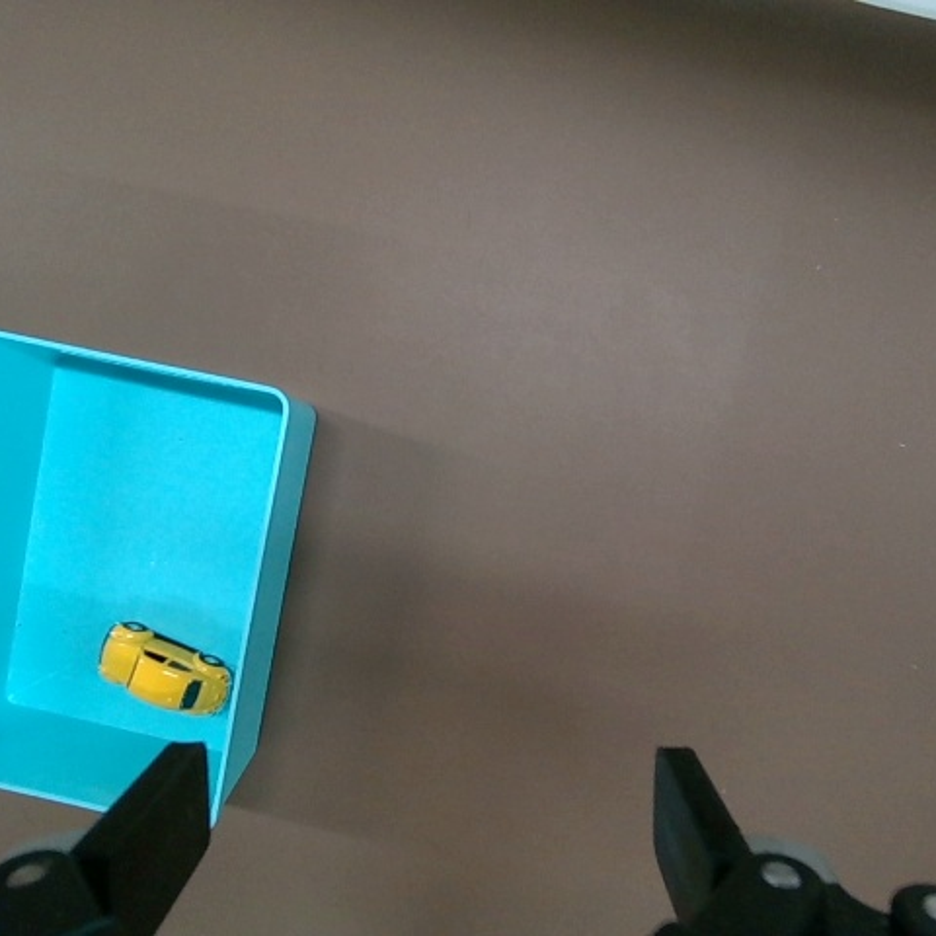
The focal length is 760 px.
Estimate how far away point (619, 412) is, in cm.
59.5
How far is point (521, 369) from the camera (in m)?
0.597
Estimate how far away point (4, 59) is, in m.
0.603
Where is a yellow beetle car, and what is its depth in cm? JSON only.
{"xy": [174, 677], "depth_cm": 58.9}
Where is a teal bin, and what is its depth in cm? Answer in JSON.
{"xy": [110, 488], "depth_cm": 62.2}
